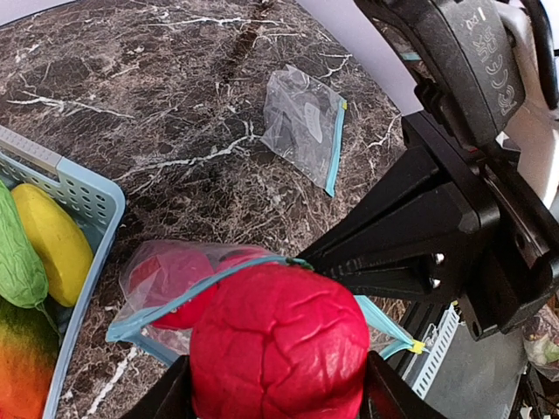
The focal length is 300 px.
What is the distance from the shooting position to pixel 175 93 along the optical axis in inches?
13.87

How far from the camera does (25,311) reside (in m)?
0.155

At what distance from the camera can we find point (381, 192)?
116mm

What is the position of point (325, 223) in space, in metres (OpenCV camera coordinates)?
(0.069, 0.016, 0.384)

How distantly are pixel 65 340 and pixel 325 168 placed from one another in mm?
363

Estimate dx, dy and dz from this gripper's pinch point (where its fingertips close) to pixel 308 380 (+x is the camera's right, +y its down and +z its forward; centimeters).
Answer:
(0.7, -1.0, -2.3)

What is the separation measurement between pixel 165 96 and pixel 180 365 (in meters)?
0.344

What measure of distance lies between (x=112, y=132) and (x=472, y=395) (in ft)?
2.343

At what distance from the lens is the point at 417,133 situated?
120 mm

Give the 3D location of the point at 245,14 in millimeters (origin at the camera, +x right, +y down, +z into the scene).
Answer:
(-50, -378, 491)

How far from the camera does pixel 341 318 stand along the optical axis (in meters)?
0.080

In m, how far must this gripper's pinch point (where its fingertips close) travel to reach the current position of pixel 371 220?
0.066

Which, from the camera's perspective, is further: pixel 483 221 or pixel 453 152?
pixel 453 152

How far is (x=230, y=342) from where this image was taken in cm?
7.6

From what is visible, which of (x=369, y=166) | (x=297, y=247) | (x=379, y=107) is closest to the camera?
(x=297, y=247)

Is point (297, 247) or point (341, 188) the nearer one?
point (297, 247)

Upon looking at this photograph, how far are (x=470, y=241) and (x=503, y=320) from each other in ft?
0.141

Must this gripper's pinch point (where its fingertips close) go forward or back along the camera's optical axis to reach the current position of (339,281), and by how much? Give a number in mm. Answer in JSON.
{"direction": "forward", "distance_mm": 36}

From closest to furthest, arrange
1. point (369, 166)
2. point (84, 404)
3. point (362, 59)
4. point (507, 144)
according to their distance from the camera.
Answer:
point (507, 144) → point (84, 404) → point (369, 166) → point (362, 59)

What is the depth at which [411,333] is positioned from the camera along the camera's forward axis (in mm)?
383

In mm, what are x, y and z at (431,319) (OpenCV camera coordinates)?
(255, 173, 412)

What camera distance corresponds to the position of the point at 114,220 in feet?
0.628

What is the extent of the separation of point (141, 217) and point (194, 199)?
0.062 m

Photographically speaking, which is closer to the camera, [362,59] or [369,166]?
[369,166]

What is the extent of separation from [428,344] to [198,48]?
22.65 inches

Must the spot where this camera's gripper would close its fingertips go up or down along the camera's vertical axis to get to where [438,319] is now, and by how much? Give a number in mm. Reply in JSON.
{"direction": "down", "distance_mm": 125}

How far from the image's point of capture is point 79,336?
21.4 cm
